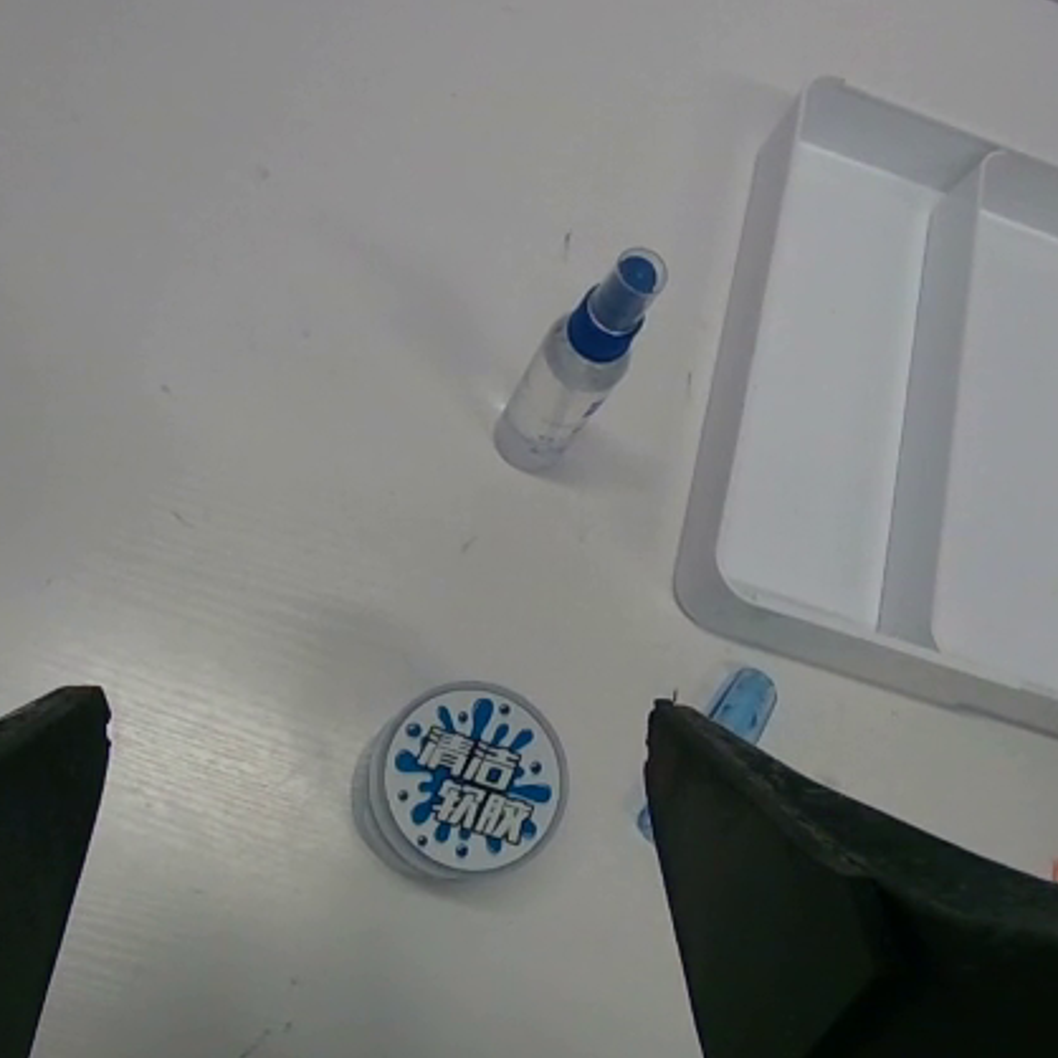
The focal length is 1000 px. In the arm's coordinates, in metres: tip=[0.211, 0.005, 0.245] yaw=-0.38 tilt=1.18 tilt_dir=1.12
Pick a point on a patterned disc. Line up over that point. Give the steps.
Patterned disc: pixel (469, 780)
Going straight down, the gripper lands at: (284, 829)
Gap right in the picture: about 0.056 m
Gap up in the picture: about 0.011 m
Picture right, in the arm's axes = (cos(yaw), sin(yaw)) = (cos(-0.38), sin(-0.38)) = (0.929, -0.371)
Picture up, in the arm's axes = (-sin(yaw), cos(yaw)) = (0.371, 0.929)
Move = gap right * picture right + gap up * picture up = 0.056 * (0.929, -0.371) + 0.011 * (0.371, 0.929) = (0.056, -0.011) m
Goal = tip + move = (0.211, 0.005) + (0.056, -0.011) = (0.267, -0.006) m
Distance to move = sqrt(0.056^2 + (-0.011)^2) = 0.057 m
Lined up already (within 0.02 m)? 0.057 >= 0.02, so no
